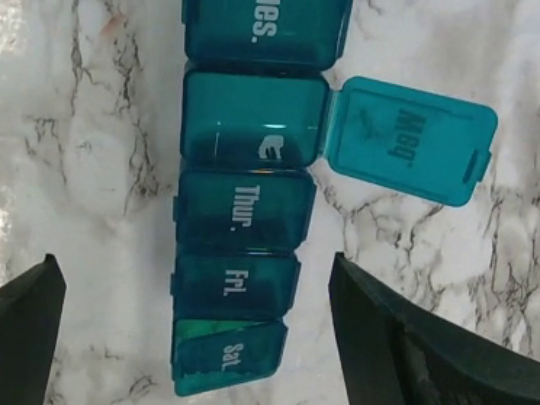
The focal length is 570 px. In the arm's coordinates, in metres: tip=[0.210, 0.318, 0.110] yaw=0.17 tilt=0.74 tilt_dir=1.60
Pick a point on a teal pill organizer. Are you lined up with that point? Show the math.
Teal pill organizer: at (260, 5)
Going straight down, the gripper lands at: (189, 263)
Offset right in the image ~ 0.016 m
Offset up in the image ~ 0.067 m
Image right, in the arm's axes = (cos(yaw), sin(yaw)) = (cos(0.17), sin(0.17)) = (0.986, 0.169)
Image up, in the arm's axes = (-sin(yaw), cos(yaw)) = (-0.169, 0.986)
Move = offset right * image right + offset up * image up = 0.016 * (0.986, 0.169) + 0.067 * (-0.169, 0.986) = (0.004, 0.069) m
New position = tip + move = (0.210, 0.318) + (0.004, 0.069) = (0.214, 0.387) m
Length of the move = sqrt(0.004**2 + 0.069**2) = 0.069 m
Lined up (within 0.02 m)? 0.069 >= 0.02, so no
